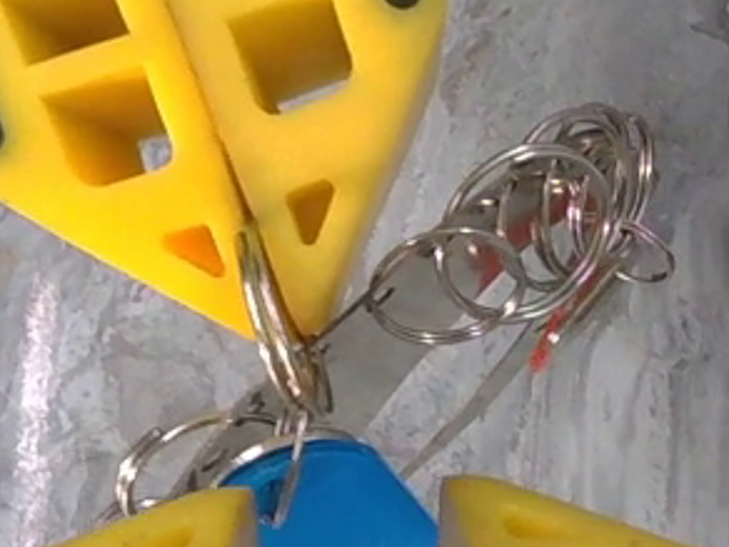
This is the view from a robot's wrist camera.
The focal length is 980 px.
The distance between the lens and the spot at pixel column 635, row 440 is 27.3 cm.
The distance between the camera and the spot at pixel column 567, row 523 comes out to 8.3 cm.
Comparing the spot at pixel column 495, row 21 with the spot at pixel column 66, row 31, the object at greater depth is the spot at pixel column 495, row 21.
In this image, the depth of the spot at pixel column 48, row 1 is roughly 9.2 cm.
